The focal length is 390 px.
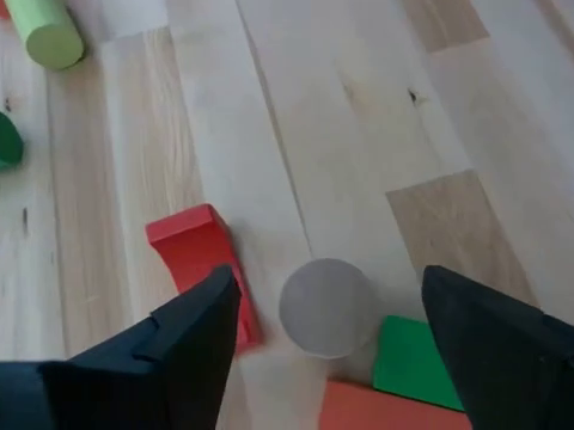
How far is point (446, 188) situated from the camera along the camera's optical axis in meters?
0.19

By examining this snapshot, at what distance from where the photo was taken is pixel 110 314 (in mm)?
180

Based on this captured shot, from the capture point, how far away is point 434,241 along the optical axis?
0.586 feet

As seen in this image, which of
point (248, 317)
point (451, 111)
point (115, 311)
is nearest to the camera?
point (248, 317)

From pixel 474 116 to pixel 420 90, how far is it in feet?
0.10

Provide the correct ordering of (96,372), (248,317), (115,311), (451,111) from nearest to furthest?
(96,372), (248,317), (115,311), (451,111)

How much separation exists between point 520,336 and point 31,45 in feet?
0.86

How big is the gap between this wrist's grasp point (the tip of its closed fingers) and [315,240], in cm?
7.5

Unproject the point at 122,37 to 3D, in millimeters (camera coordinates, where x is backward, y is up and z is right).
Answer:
(-239, 109, -101)

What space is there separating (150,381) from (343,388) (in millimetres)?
110

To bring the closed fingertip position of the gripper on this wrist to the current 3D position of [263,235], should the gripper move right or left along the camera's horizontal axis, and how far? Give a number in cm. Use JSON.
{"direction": "left", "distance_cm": 2.4}

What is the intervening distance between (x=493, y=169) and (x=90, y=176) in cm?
20.7

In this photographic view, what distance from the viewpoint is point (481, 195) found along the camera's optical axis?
0.604 ft

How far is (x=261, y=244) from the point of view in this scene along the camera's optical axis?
7.31 inches

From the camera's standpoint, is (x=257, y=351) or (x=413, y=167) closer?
(x=257, y=351)

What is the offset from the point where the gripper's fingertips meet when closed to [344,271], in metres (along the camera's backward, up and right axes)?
(-0.007, 0.003, 0.005)

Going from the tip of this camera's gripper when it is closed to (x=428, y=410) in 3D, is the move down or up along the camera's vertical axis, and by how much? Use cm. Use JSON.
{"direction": "down", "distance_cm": 5.3}

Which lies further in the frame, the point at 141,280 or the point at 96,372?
the point at 141,280

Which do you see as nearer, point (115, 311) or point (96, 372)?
point (96, 372)

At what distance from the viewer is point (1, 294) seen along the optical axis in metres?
0.19

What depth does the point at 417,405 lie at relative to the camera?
0.14 meters

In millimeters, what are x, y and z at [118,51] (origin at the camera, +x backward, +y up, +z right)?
(-236, 99, -102)

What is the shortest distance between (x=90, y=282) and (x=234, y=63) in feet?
0.46

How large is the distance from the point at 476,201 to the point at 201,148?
14.1 centimetres

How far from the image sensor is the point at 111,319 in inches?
7.06

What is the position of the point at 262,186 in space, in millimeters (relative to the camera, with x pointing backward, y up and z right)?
(-196, 14, -12)

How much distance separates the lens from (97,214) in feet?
0.65
